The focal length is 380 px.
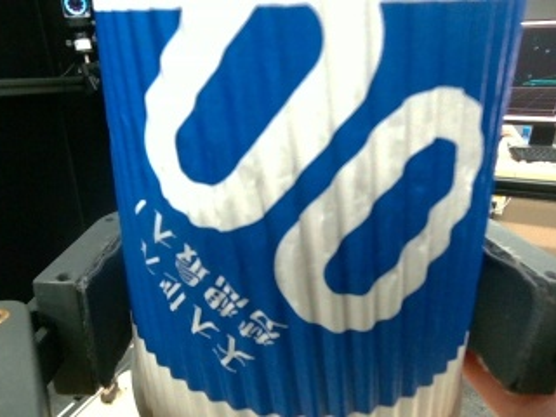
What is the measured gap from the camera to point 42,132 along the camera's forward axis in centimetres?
100.3

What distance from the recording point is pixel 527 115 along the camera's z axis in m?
1.45

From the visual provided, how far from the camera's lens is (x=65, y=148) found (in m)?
1.07

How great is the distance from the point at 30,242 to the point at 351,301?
1182mm

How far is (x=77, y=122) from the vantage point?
1084 mm

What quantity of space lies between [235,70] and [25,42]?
46.84 inches

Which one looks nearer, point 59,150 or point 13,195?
point 13,195

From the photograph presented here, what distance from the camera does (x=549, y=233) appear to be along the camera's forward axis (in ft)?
4.07

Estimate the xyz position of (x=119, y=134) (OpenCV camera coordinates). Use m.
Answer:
(-0.024, -0.011, 0.056)

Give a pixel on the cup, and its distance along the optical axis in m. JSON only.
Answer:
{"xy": [308, 200], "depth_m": 0.052}

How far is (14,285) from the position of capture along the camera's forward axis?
973 millimetres

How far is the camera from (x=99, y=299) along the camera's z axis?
0.07m

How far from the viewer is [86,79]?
3.518ft

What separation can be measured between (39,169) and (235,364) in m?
1.16

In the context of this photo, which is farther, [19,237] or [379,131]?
[19,237]

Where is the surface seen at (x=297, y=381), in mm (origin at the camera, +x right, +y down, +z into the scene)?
(3, 28, 61)

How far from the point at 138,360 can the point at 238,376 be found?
0.02 metres
